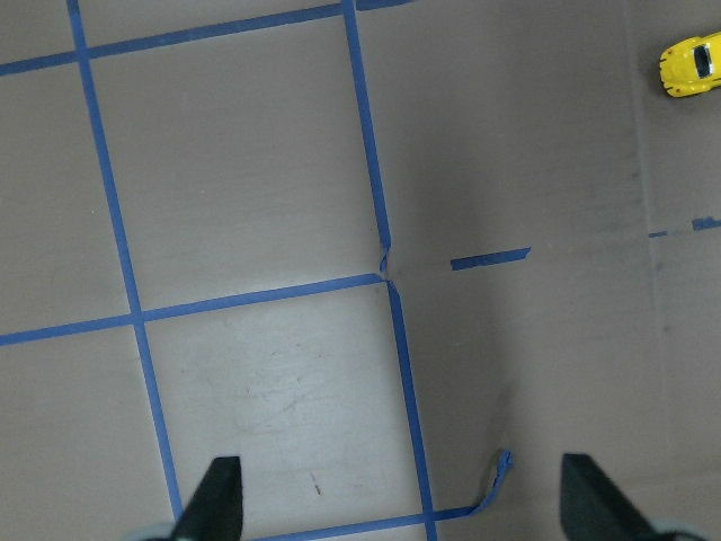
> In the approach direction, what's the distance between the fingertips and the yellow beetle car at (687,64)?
0.291 m more.
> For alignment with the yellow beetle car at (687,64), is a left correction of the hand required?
No
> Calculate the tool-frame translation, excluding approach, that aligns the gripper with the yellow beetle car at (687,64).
It's 0.257 m to the right and 0.200 m up in the gripper's frame.
